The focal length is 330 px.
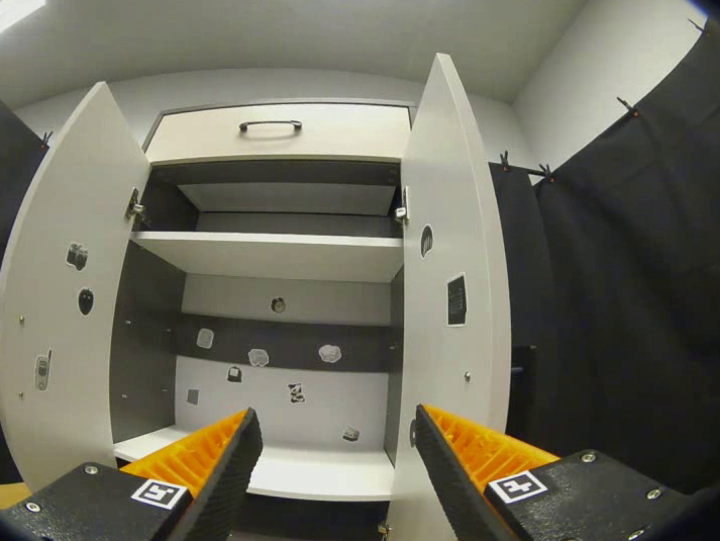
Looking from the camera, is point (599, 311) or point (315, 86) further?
point (315, 86)

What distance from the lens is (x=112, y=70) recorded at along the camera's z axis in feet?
5.227

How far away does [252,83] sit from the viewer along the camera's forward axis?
191.0 cm

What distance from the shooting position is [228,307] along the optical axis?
0.770 metres

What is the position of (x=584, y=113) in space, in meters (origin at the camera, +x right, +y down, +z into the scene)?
(1.395, -1.047, 1.387)

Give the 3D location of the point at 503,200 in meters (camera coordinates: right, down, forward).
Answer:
(0.562, -0.300, 1.147)

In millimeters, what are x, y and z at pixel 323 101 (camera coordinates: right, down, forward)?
(-70, -405, 599)

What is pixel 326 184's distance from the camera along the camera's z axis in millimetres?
662

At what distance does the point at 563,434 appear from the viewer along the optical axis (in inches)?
31.32

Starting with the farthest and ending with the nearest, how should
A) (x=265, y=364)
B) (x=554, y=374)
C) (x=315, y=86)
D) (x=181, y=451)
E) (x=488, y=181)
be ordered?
(x=315, y=86)
(x=554, y=374)
(x=265, y=364)
(x=488, y=181)
(x=181, y=451)

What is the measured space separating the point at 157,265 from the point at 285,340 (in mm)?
366

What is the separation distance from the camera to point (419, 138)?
16.05 inches

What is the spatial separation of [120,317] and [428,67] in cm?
262.7

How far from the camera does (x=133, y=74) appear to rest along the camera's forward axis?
5.672ft

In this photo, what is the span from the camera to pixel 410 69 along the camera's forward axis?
6.722ft

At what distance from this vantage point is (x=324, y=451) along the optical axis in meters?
0.647

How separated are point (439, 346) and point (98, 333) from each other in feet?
1.643

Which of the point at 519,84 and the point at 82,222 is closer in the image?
the point at 82,222

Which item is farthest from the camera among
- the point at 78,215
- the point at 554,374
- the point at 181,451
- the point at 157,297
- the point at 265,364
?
the point at 554,374

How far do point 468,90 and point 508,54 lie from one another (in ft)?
1.848

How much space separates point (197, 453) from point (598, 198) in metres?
1.240

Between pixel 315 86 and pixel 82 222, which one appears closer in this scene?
pixel 82 222

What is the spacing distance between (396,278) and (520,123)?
7.687 ft
